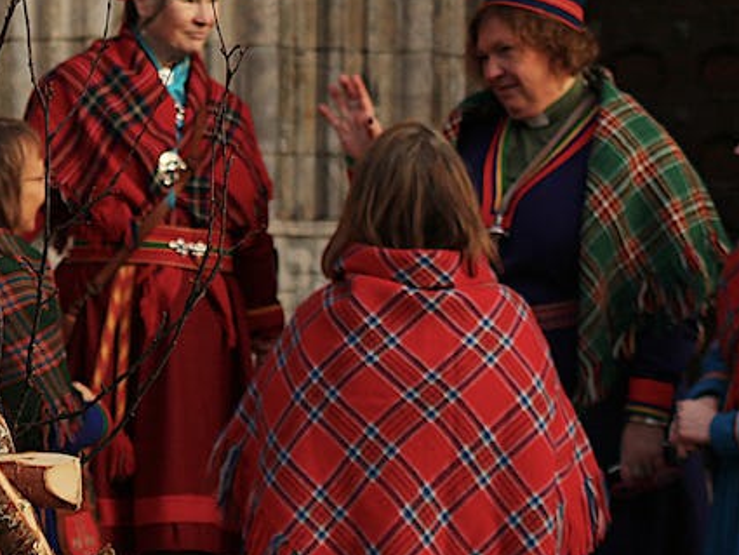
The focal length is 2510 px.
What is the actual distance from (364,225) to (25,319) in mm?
564

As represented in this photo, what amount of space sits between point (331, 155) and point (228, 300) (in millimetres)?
3997

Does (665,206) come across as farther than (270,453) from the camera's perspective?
Yes

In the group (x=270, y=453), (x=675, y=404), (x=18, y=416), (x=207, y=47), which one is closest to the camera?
(x=18, y=416)

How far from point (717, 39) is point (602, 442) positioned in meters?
5.73

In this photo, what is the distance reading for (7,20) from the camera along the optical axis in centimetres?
256

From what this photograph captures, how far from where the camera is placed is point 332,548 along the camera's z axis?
390cm

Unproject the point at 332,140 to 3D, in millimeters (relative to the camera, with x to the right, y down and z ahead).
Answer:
(-131, -492, 9053)

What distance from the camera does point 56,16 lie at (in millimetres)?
8455

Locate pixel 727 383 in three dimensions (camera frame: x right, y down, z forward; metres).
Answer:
(0.63, 0.19, 4.54)

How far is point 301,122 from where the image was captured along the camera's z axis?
9040mm

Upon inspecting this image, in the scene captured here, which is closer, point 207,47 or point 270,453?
point 270,453

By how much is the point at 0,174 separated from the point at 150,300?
3.26 ft

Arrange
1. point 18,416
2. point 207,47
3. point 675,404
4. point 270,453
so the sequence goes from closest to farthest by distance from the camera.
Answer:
1. point 18,416
2. point 270,453
3. point 675,404
4. point 207,47

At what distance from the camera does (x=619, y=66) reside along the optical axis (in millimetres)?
10319

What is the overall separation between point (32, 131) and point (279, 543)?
2.70 ft

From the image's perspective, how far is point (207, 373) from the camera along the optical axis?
199 inches

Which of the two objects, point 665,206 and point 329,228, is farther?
point 329,228

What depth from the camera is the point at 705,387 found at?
457 centimetres

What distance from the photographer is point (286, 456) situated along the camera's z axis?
12.9 feet

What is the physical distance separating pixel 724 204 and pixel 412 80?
1650 millimetres

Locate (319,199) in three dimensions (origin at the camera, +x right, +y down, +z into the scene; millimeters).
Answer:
(-182, -281, 9080)

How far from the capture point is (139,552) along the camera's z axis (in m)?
4.95
